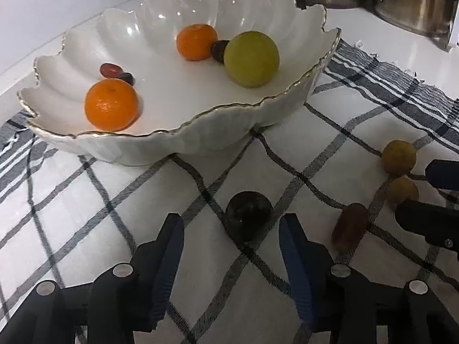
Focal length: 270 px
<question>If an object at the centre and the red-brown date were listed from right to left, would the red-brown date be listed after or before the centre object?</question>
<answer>Before.</answer>
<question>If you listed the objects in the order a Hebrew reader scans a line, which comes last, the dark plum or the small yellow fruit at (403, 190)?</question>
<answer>The dark plum.</answer>
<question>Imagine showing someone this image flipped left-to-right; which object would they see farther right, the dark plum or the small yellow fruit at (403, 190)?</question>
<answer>The dark plum.</answer>
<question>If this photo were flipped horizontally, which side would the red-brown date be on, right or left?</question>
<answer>Left.</answer>
